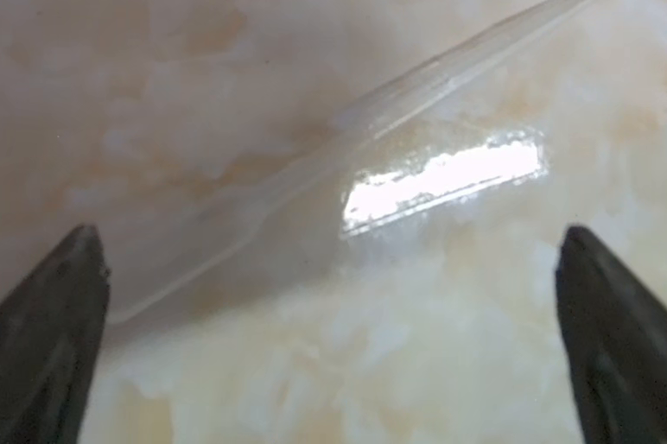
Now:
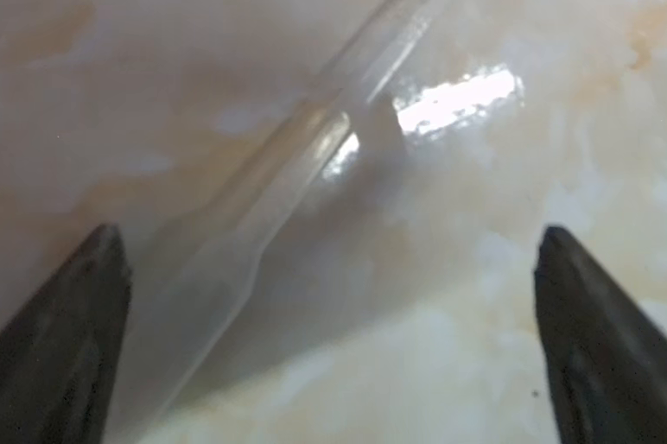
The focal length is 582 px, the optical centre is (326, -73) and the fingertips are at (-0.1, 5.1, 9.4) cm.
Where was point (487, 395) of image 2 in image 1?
[533, 390]
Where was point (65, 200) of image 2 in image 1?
[215, 169]
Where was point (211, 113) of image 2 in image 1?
[327, 111]
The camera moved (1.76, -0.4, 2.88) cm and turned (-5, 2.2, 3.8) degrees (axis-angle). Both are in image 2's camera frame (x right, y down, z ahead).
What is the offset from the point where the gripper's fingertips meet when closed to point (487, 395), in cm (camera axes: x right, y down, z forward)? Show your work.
In image 1: (533, 390)
Lens distortion: small
Corrected for the turn = (533, 390) rotated by (5, -2.2, -3.8) degrees = (523, 294)
Shift in y = 294 - 395 = -101 px
Pixels from centre = 294 - (-73) = 367 px
Depth = (focal length * move down - pixels from centre * move ahead) / shift = (582 * (-0.4) - 367 * 2.88) / (-101) = (-232.8 - 1056.96) / (-101) = -1289.76 / (-101) = 12.8 cm
Right of the camera ≈ 3.6 cm
Down from the camera ≈ 9.6 cm
From the fingertips = (right, down, depth) - fingertips = (3.6, 9.6, 12.8) - (-0.1, 5.1, 9.4) = (3.7, 4.5, 3.4) cm
Is that point where the fingertips would close? no
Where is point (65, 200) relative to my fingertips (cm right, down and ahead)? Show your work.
In image 1: (215, 169)
Lens distortion: small
Corrected for the turn = (215, 169) rotated by (5, -2.2, -3.8) degrees = (210, 120)
Shift in x = 210 - 65 = 145 px
Pixels from centre = 210 - 326 = -116 px
Depth = (focal length * move right - pixels from centre * move ahead) / shift = (582 * 1.76 - (-116) * 2.88) / 145 = (1024.32 - (-334.08)) / 145 = 1358.4 / 145 = 9.4 cm
Right of the camera ≈ -4.2 cm
Down from the camera ≈ 4.1 cm
From the fingertips = (right, down, depth) - fingertips = (-4.2, 4.1, 9.4) - (-0.1, 5.1, 9.4) = (-4.1, -1.0, 0.0) cm
Is that point where the fingertips would close? maybe
